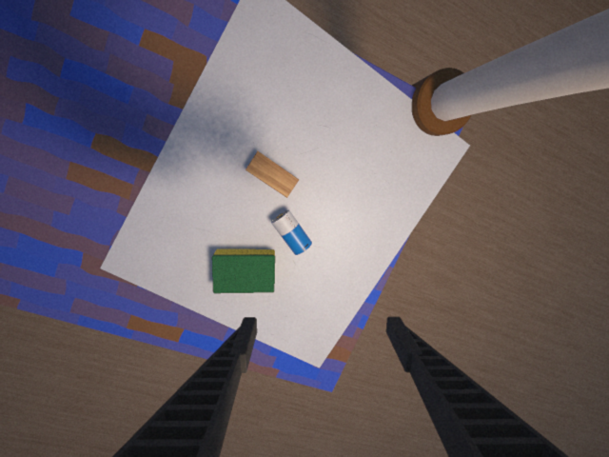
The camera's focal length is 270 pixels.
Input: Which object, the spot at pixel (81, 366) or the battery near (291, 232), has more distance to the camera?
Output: the spot at pixel (81, 366)
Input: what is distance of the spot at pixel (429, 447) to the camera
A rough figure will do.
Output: 1.50 metres
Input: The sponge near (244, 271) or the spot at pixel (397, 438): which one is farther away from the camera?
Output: the spot at pixel (397, 438)
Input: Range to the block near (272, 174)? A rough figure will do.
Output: 0.38 metres
